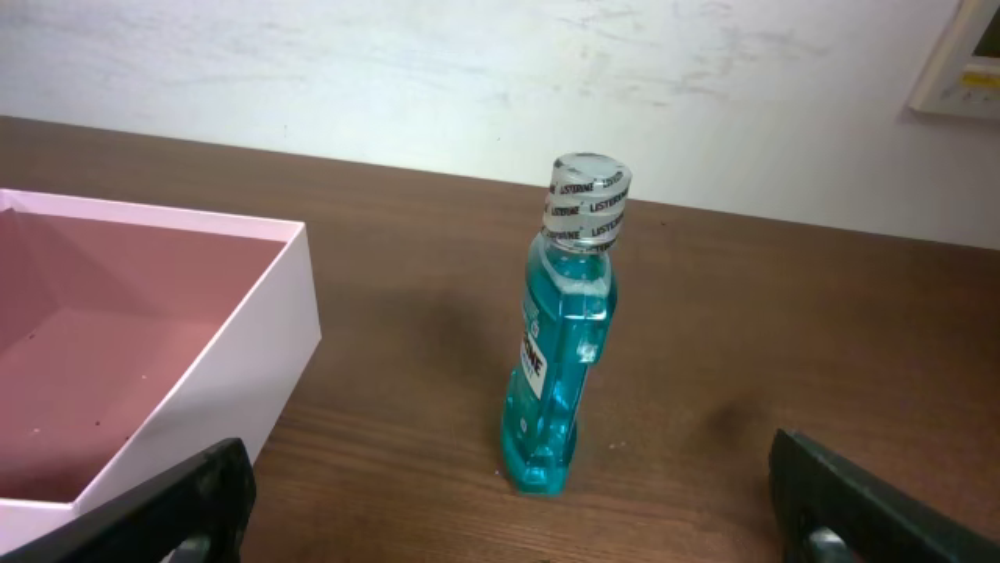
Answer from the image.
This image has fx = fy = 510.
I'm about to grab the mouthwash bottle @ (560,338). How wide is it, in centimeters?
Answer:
3.7 centimeters or so.
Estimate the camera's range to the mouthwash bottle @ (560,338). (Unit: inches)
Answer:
It's about 8.3 inches away.
